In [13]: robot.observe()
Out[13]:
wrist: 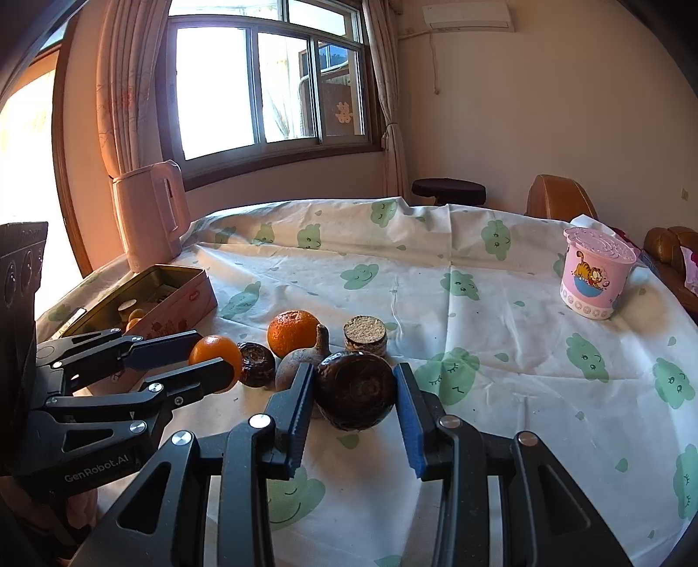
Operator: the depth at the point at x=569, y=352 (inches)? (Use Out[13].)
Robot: Maybe 7.4 in.
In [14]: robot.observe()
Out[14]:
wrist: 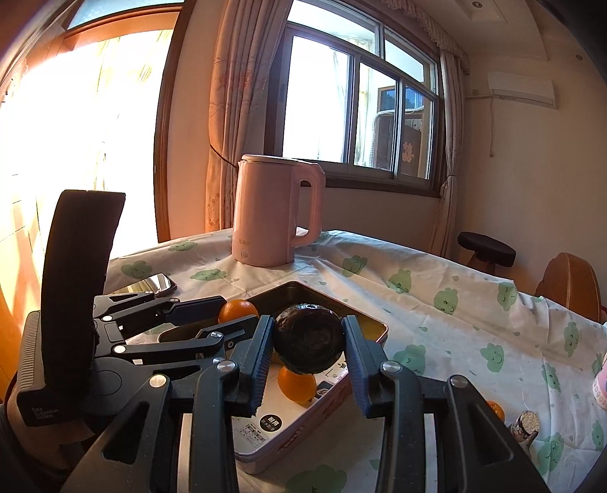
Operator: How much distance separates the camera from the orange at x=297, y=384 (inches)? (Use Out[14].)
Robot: 7.2 in from the camera.
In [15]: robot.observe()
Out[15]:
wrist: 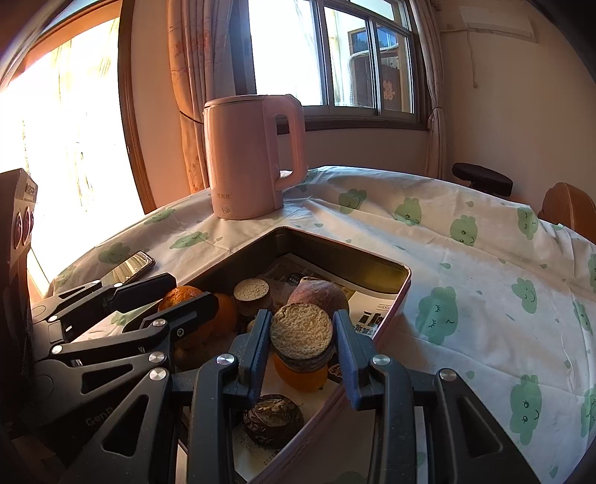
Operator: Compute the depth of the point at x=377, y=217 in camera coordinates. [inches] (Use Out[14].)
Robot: Depth: 65.1 in.
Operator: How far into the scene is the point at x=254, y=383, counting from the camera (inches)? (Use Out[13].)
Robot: Around 7.2 in.
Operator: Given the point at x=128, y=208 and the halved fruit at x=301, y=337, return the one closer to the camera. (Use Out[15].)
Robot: The halved fruit at x=301, y=337, by the look of it.
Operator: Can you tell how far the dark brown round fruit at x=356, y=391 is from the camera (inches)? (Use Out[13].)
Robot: Depth: 4.2 in.
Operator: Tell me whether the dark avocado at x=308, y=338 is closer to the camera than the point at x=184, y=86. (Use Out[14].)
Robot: Yes.
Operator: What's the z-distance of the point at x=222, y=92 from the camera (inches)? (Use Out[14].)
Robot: Close to 30.3 in.
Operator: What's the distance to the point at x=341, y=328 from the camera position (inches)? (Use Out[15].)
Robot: Somewhere near 4.0 in.
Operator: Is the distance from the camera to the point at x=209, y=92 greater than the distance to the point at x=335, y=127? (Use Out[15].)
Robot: No.
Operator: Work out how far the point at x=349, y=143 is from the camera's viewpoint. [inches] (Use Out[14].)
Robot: Somewhere near 54.1 in.
